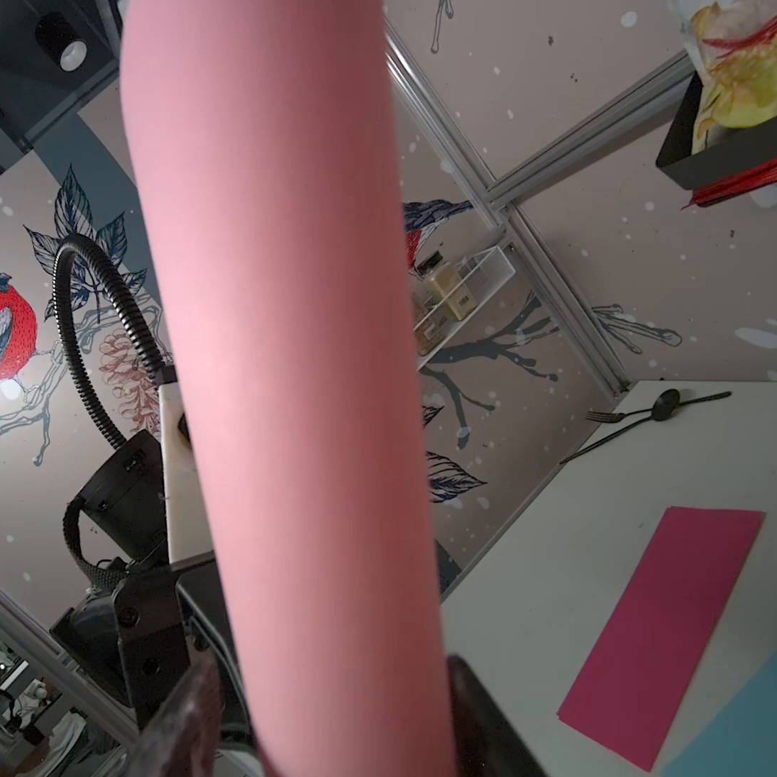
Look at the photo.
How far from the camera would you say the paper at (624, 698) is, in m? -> 0.50
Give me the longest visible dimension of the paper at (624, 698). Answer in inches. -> 12
